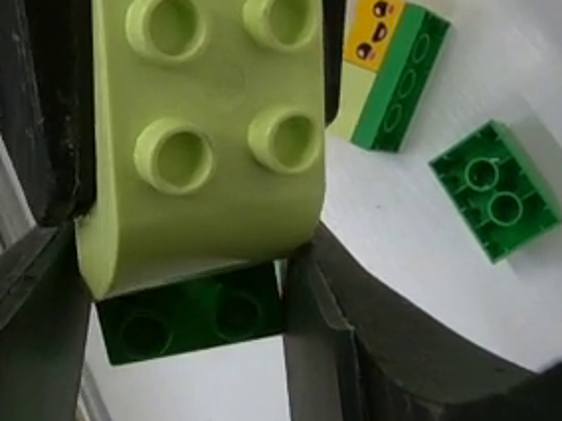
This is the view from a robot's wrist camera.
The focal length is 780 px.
Measured side to side, is the green brick at [487, 174] larger than 6 centimetres?
(a) No
(b) Yes
Answer:
a
Could you estimate how far the green brick at [487, 174] is from the camera?
(a) 15.2 centimetres
(b) 30.8 centimetres
Answer:
b
